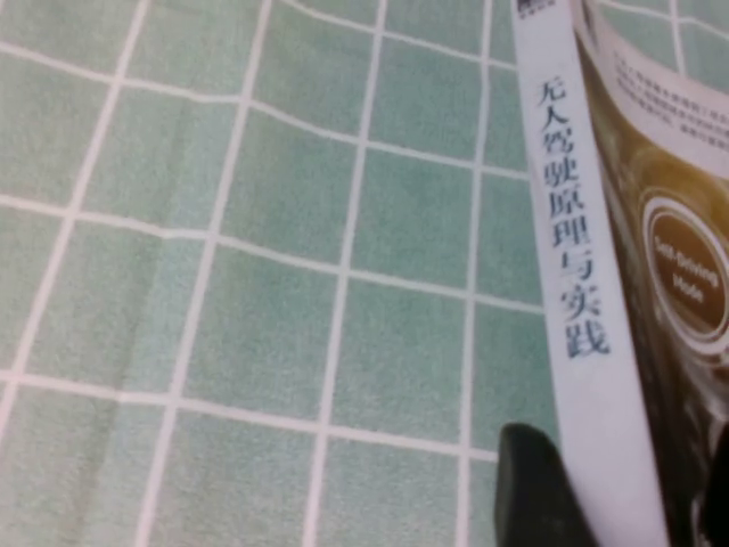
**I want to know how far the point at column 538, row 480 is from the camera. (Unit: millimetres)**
92 millimetres.

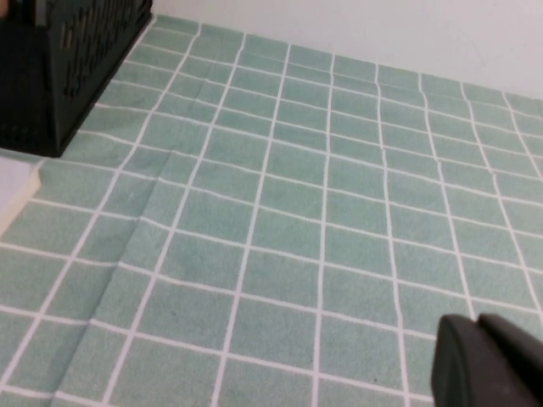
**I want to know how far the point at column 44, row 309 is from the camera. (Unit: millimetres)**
260 millimetres.

